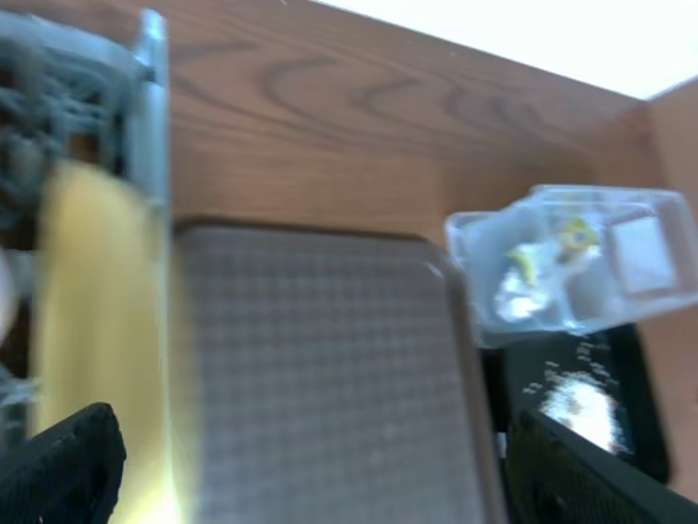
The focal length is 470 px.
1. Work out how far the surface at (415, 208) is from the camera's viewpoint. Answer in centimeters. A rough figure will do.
around 48 cm
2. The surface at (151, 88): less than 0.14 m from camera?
no
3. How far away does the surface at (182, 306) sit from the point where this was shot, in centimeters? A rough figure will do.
around 32 cm
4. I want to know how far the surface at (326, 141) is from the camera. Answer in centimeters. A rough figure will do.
around 43 cm
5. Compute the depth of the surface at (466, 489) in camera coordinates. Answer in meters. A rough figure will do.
around 0.43 m
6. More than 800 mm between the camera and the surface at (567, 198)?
no
